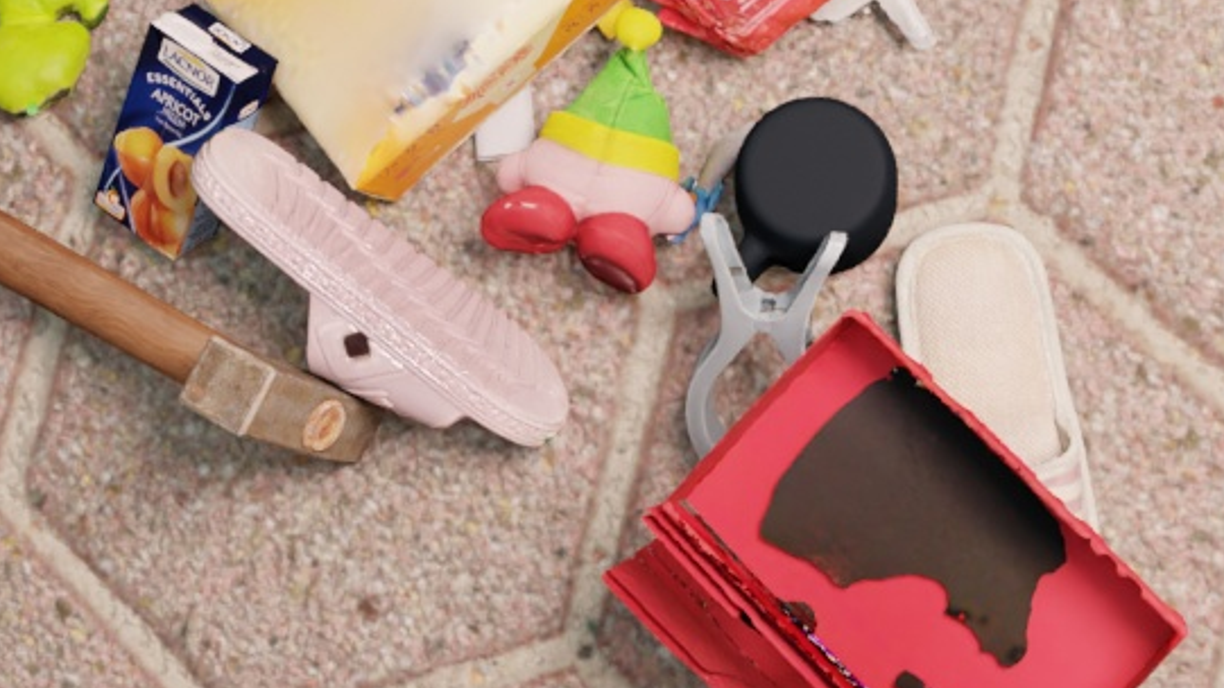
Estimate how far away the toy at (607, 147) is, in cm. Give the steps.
Edges: (654, 15), (490, 246)
Physical size ~ 15.1 cm
Size in pixels = sqrt((654 - 490)**2 + (246 - 15)**2) = 283 px
Focal length ~ 2080 px
Depth = focal length * physical size / size in pixels = 2080 * 15.1 / 283 = 111.0 cm
